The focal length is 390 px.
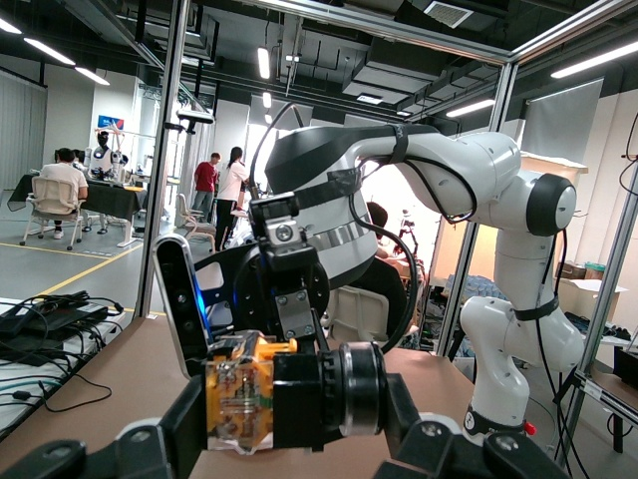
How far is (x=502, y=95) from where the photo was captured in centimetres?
141.3

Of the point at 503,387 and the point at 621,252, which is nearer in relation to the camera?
the point at 503,387

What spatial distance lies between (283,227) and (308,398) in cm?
14.8

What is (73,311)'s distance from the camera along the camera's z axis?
48.29 inches

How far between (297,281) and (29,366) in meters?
1.045

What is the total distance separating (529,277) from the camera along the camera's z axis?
73.0cm

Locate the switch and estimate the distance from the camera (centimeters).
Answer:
(260, 398), 13.6 centimeters

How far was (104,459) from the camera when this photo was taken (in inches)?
4.25

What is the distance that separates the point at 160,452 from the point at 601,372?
212.6cm

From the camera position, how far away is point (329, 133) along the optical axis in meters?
0.445

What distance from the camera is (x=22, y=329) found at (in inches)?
41.74

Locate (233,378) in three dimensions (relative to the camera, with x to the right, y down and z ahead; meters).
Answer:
(-0.031, 0.047, 0.136)

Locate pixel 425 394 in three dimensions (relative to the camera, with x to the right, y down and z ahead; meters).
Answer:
(0.327, 0.480, 1.225)

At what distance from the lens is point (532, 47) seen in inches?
49.03

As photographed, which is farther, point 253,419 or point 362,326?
point 362,326

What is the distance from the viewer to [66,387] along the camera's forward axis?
91.8cm

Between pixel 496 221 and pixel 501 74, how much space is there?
1031 millimetres

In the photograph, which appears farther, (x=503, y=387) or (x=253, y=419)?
(x=503, y=387)
